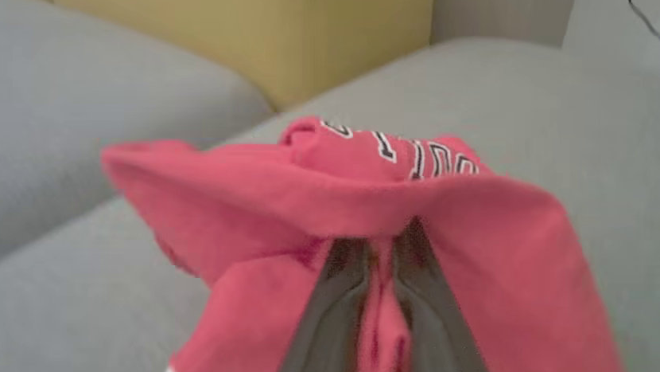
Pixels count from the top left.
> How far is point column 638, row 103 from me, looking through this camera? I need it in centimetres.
Close to 36.8cm.
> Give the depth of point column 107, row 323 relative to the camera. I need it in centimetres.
I'd say 22.3cm.
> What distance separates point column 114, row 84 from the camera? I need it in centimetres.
Depth: 55.3cm.
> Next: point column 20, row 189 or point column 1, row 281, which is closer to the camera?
Point column 1, row 281 is closer to the camera.
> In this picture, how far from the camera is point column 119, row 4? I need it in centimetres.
Its depth is about 81.5cm.
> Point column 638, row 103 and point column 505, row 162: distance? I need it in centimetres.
~20.4cm
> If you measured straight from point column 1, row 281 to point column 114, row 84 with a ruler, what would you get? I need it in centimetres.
About 36.1cm.
